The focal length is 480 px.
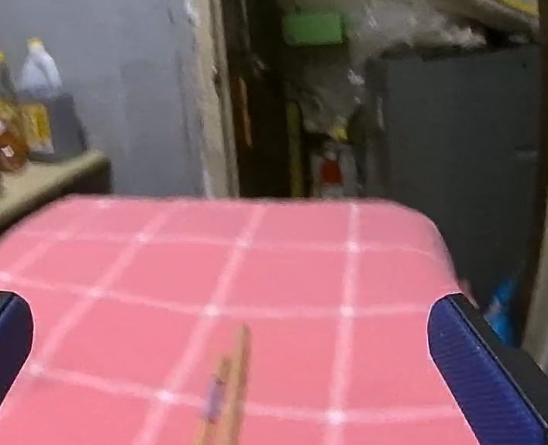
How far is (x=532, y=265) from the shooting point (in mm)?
996

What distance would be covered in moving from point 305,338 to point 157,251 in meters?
0.193

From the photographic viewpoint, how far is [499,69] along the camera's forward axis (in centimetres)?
109.8

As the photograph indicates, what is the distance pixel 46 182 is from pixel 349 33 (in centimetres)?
154.9

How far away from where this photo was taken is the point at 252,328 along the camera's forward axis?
1.165 ft

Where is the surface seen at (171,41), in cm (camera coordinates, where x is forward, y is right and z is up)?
(83.7, -19.0, 33.9)

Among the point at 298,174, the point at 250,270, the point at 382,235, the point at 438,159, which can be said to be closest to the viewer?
the point at 250,270

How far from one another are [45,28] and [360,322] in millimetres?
877

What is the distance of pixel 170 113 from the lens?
892 mm

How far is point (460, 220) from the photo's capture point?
4.081ft

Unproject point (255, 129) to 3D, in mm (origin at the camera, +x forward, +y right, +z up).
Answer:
(1550, -60, 304)

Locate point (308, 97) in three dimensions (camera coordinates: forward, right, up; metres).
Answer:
(2.054, 0.159, 0.548)

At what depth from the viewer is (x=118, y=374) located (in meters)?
0.309

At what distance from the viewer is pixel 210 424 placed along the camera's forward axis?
0.266 m

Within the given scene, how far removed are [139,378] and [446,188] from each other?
3.549 feet

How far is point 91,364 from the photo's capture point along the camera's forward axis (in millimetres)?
317

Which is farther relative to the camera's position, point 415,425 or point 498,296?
point 498,296

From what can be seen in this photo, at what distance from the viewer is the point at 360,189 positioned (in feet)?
6.035

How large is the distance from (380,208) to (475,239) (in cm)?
84.3

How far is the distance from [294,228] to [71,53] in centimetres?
66.4

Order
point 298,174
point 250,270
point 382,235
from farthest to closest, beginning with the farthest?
point 298,174 > point 382,235 > point 250,270

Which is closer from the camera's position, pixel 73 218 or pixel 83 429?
pixel 83 429

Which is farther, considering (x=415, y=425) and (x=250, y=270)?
(x=250, y=270)
